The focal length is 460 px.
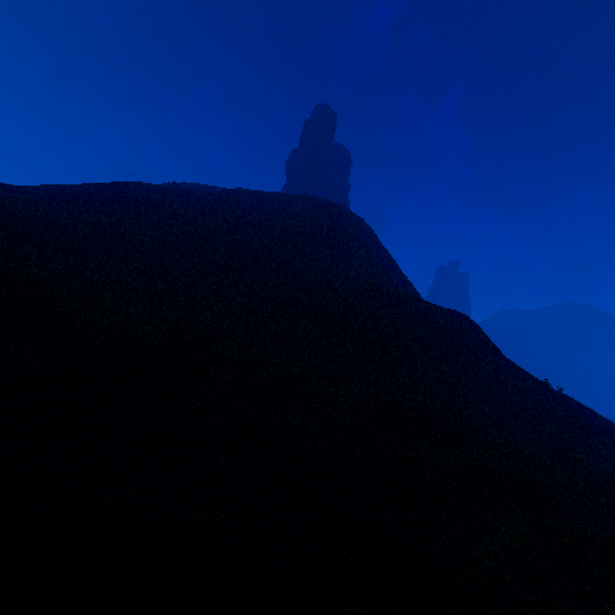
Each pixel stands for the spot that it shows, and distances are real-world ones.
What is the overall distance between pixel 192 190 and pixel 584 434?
3993 centimetres

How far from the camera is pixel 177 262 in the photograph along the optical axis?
2789cm

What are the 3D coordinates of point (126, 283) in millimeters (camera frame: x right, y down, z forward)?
(-8741, -1162, 23067)

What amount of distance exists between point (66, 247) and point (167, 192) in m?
18.9

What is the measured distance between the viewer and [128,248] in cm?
2741

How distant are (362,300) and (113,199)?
69.5ft

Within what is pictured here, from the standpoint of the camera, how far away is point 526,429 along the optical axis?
26.0 meters

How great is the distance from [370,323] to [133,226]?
16.7 metres

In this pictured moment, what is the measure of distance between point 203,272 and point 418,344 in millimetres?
13173

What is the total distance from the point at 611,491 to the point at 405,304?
47.2 feet

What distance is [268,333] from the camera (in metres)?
21.6

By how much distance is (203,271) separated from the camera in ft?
91.6

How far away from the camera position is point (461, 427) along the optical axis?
1918 cm

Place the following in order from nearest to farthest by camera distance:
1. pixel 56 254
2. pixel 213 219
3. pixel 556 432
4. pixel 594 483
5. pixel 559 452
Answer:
1. pixel 594 483
2. pixel 559 452
3. pixel 56 254
4. pixel 556 432
5. pixel 213 219

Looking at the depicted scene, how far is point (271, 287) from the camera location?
27339 millimetres

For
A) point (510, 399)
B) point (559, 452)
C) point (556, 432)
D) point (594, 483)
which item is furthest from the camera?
point (510, 399)

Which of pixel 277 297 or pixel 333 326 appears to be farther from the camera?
pixel 277 297

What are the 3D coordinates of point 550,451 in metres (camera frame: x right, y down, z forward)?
(12.00, 7.10, 21.72)

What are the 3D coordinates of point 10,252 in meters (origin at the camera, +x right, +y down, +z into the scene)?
(-12.53, -2.29, 20.56)

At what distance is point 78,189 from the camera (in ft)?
120

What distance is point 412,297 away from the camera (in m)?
30.8

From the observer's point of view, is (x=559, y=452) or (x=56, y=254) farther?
(x=56, y=254)
